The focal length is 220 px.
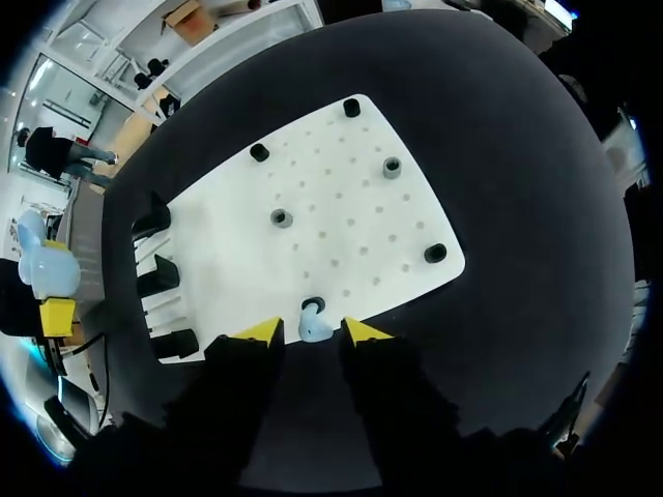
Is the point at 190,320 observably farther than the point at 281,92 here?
No

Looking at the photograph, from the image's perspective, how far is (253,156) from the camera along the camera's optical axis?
15.7 centimetres

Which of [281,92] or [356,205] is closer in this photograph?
[356,205]

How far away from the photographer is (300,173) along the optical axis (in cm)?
15.4

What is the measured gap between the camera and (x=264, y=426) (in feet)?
0.437

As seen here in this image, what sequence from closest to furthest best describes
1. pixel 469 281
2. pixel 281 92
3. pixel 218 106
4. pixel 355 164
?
pixel 469 281, pixel 355 164, pixel 281 92, pixel 218 106

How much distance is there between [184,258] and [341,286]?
0.140 m

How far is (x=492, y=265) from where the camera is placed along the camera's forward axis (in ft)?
0.377

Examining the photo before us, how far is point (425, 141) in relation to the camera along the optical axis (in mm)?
140

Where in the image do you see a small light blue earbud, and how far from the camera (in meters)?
(314,328), 0.103 meters

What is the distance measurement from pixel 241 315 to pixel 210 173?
12.8 centimetres

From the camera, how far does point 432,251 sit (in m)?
0.116

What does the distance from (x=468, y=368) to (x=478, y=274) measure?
0.067 m

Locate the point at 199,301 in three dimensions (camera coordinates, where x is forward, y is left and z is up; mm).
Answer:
(160, 100, -51)

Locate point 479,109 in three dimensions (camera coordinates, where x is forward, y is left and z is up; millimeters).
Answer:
(130, -145, 120)

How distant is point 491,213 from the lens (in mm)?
120

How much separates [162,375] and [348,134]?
310mm

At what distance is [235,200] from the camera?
0.165 metres

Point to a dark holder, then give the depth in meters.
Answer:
(320,303), 0.131 meters

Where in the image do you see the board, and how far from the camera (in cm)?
[342, 207], 14.2 cm
